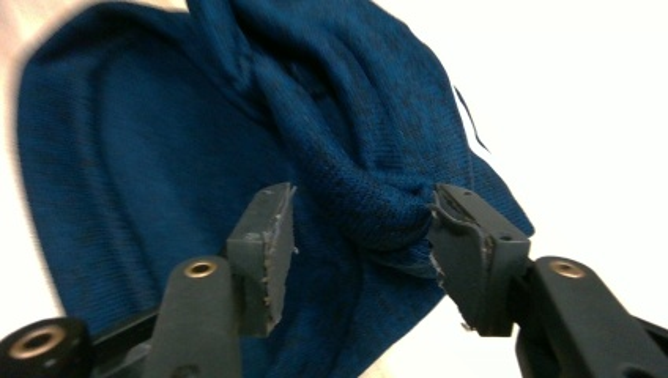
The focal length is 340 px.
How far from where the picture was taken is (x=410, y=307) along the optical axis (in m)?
0.136

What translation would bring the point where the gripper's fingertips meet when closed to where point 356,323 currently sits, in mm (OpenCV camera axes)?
(0, 46, 20)

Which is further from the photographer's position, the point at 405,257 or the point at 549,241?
the point at 549,241

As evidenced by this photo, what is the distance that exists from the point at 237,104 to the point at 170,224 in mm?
70

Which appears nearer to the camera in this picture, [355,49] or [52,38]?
[355,49]

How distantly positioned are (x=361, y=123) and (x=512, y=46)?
0.721 feet

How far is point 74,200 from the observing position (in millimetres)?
156

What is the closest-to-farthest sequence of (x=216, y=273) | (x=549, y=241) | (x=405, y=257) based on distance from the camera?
(x=216, y=273) → (x=405, y=257) → (x=549, y=241)

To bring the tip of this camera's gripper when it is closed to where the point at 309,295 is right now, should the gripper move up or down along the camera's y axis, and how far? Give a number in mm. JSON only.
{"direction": "down", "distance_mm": 36}

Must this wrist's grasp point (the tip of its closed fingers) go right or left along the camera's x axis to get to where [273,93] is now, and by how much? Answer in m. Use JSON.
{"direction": "left", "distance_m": 0.029}

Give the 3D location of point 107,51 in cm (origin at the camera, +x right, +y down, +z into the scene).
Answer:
(-13.1, -8.0, 19.8)

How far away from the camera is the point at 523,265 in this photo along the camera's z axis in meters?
0.069

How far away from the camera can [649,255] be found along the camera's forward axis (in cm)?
19.9

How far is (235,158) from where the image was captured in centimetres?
17.9

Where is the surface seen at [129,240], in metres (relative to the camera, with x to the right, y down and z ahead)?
(-0.089, 0.023, 0.150)

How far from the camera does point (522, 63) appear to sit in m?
0.256

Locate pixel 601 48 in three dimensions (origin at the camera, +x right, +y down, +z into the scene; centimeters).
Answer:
(22.1, -11.6, 28.1)

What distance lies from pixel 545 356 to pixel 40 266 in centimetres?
17.7

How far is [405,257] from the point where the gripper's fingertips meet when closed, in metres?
0.023

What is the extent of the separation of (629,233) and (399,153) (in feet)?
0.612

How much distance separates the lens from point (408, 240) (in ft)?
0.359

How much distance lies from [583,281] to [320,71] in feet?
0.333

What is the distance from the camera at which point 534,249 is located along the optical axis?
0.620 ft

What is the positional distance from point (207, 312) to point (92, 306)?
0.328 feet

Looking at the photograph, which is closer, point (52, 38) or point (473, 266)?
point (473, 266)

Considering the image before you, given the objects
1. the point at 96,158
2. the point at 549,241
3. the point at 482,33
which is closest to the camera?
the point at 96,158

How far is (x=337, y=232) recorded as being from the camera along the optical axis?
143mm
